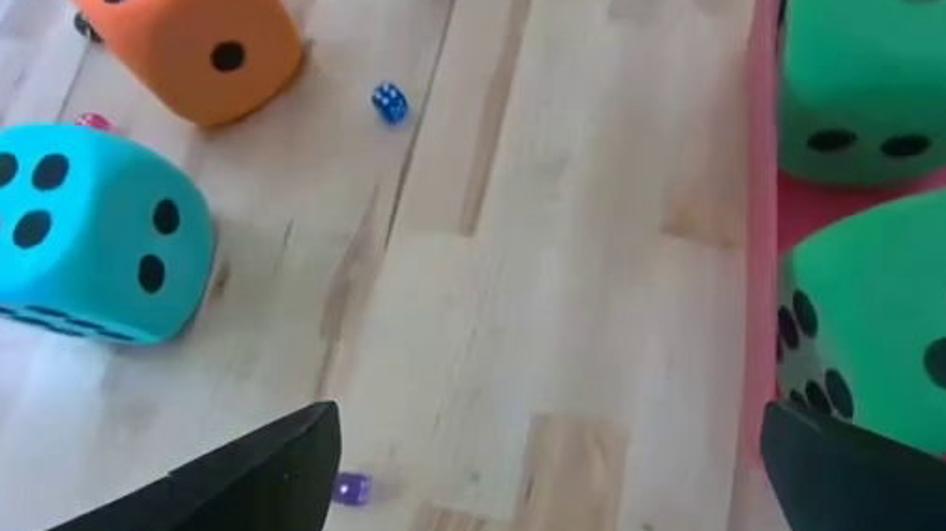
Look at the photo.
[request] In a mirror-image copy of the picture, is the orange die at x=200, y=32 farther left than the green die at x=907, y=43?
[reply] no
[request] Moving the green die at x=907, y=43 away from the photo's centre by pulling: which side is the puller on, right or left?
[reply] right
